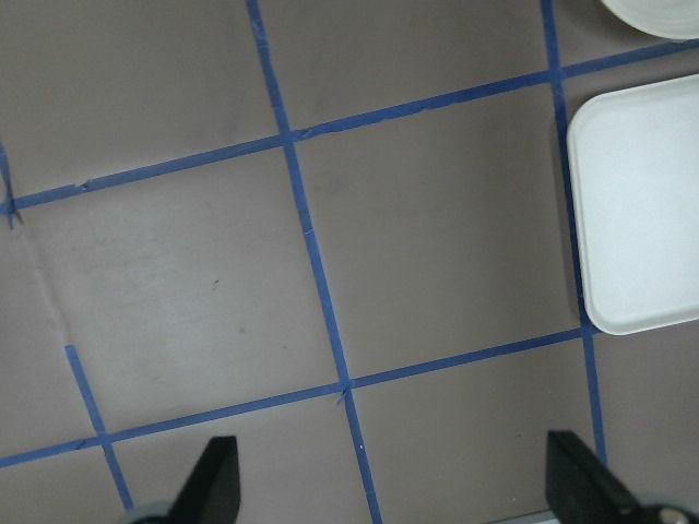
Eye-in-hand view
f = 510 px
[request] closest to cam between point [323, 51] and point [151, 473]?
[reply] That would be point [323, 51].
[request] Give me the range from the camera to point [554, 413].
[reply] 51.0 cm, roughly.
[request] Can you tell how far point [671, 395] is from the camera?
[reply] Maybe 50.8 cm.
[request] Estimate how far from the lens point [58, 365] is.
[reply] Looks like 48.3 cm.
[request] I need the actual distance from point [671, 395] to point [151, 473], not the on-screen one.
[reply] About 53.0 cm, straight-line.
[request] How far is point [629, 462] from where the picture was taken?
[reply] I'd estimate 52.5 cm.
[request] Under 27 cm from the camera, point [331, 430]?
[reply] no
